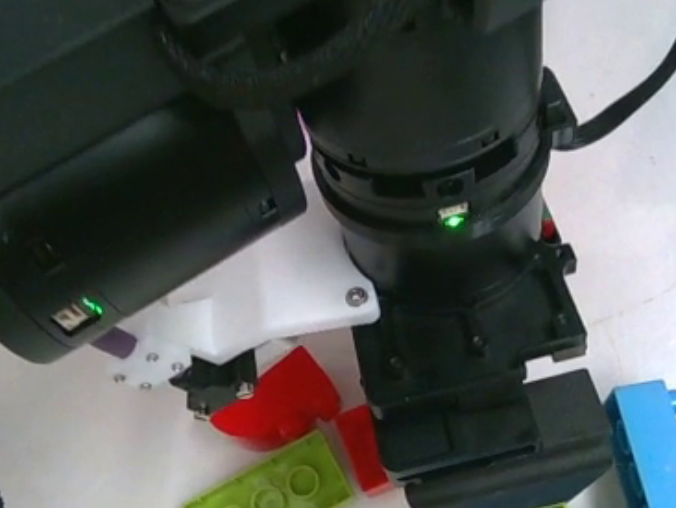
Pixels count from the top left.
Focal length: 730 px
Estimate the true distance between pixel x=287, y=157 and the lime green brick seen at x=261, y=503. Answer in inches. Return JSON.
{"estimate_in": 7.9}

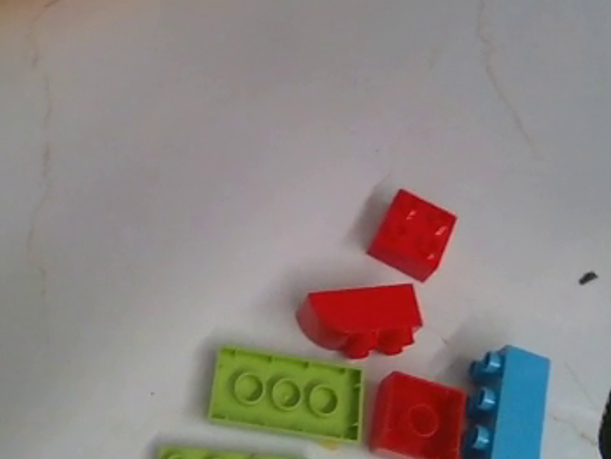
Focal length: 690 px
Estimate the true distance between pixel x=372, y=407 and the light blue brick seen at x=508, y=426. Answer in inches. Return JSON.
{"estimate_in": 2.2}

